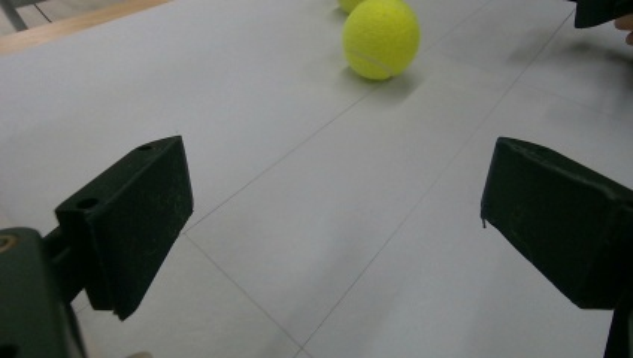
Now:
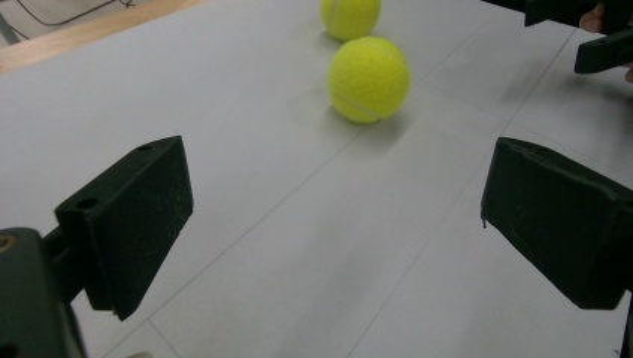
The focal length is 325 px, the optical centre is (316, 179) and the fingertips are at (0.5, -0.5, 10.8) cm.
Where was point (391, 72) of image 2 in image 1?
[403, 25]
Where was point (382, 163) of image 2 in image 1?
[393, 116]
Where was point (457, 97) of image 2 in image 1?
[465, 61]
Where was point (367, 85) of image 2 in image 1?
[381, 38]
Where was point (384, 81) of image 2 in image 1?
[396, 34]
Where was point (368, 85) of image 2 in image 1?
[381, 38]
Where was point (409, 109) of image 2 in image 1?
[420, 70]
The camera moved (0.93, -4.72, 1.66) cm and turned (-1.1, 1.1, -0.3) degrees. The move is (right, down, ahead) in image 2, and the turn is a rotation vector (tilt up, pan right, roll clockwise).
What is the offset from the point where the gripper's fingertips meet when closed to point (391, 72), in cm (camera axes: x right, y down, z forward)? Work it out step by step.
Same point in image 1: (403, 25)
Lens distortion: small
With the camera's turn undone = (403, 25) rotated by (1.1, -1.1, 0.3) degrees = (398, 19)
Shift in y = 19 − 72 = -53 px
Pixels from centre = 19 − 179 = -160 px
Depth = (focal length × move down − pixels from centre × move ahead) ÷ shift = (325 × (-4.72) − (-160) × 1.66) ÷ (-53) = (-1534 − (-265.6)) ÷ (-53) = -1268.4 ÷ (-53) = 23.9 cm
Right of the camera = (x − centre x) × depth ÷ focal length = (391 − 316) × 23.9 ÷ 325 = 5.5 cm
Down from the camera = (y − centre y) × depth ÷ focal length = (72 − 179) × 23.9 ÷ 325 = -7.9 cm
Offset = (right, down, depth) − fingertips = (5.5, -7.9, 23.9) − (0.5, -0.5, 10.8) = (5.0, -7.4, 13.1) cm
Between the fingers? no
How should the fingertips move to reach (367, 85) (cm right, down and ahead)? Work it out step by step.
Same point in image 1: (381, 38)
Lens distortion: small
With the camera's turn undone = (381, 38) rotated by (1.1, -1.1, 0.3) degrees = (376, 31)
Shift in y = 31 − 85 = -54 px
Pixels from centre = 31 − 179 = -148 px
Depth = (focal length × move down − pixels from centre × move ahead) ÷ shift = (325 × (-4.72) − (-148) × 1.66) ÷ (-54) = (-1534 − (-245.68)) ÷ (-54) = -1288.32 ÷ (-54) = 23.9 cm
Right of the camera = (x − centre x) × depth ÷ focal length = (367 − 316) × 23.9 ÷ 325 = 3.8 cm
Down from the camera = (y − centre y) × depth ÷ focal length = (85 − 179) × 23.9 ÷ 325 = -6.9 cm
Offset = (right, down, depth) − fingertips = (3.8, -6.9, 23.9) − (0.5, -0.5, 10.8) = (3.3, -6.4, 13.1) cm
Between the fingers? no
